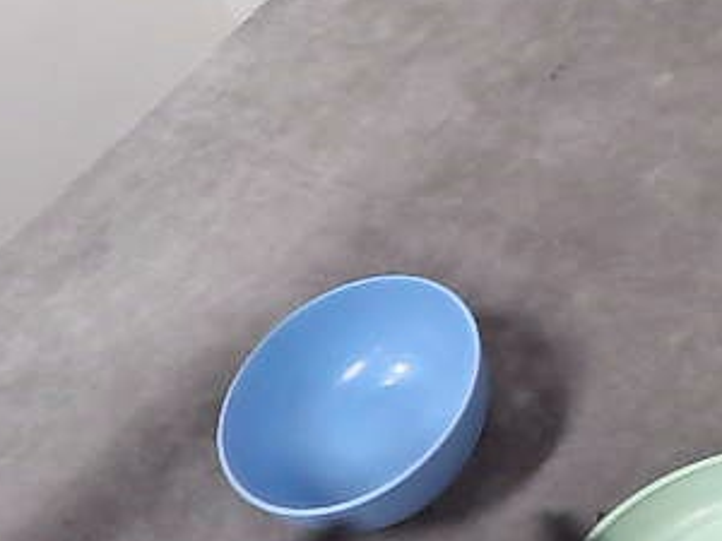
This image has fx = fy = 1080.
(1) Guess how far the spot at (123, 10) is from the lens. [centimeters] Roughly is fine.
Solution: ~135 centimeters
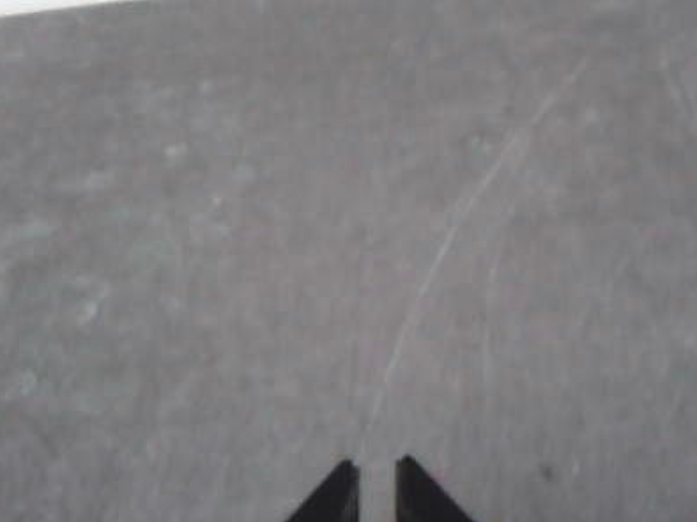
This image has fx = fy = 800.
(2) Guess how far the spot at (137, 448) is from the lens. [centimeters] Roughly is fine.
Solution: ~27 centimeters
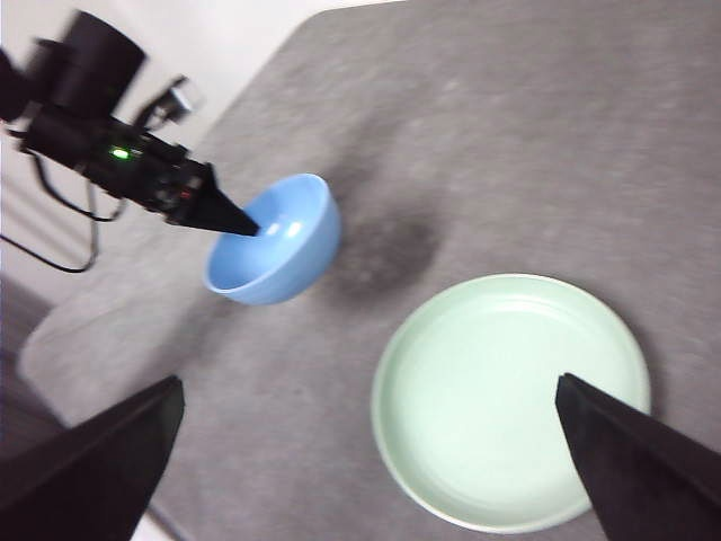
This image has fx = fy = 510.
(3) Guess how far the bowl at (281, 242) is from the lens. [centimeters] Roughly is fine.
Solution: ~51 centimeters
